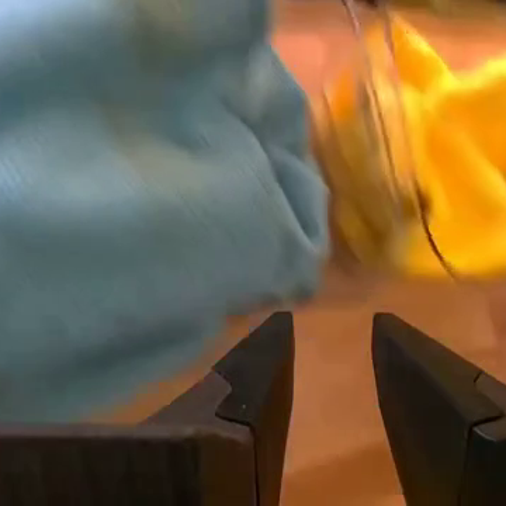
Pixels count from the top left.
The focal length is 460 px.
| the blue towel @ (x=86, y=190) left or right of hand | Left. |
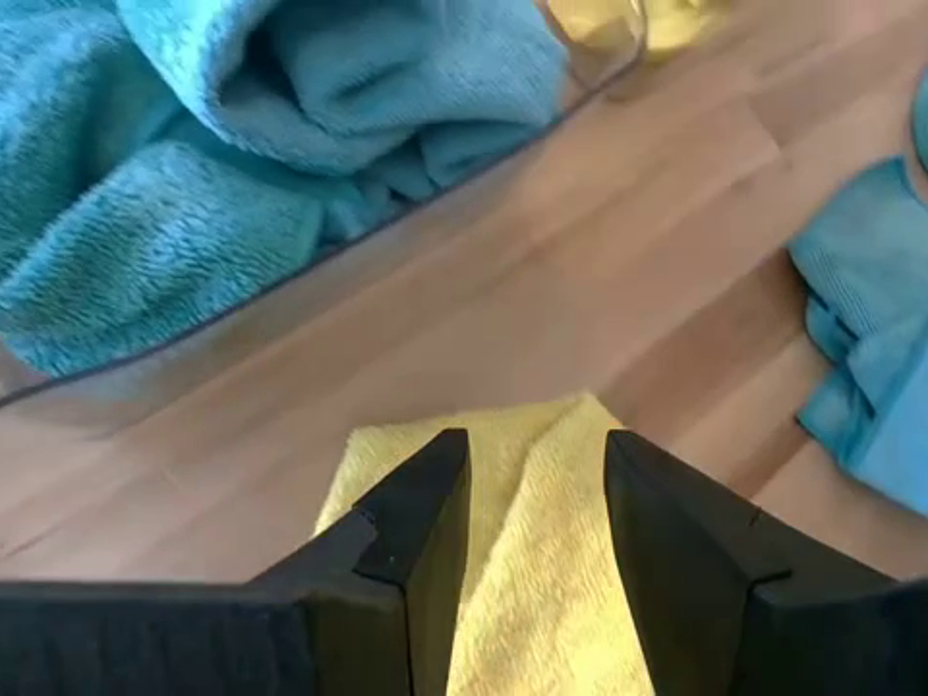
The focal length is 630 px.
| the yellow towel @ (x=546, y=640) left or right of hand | Right. |
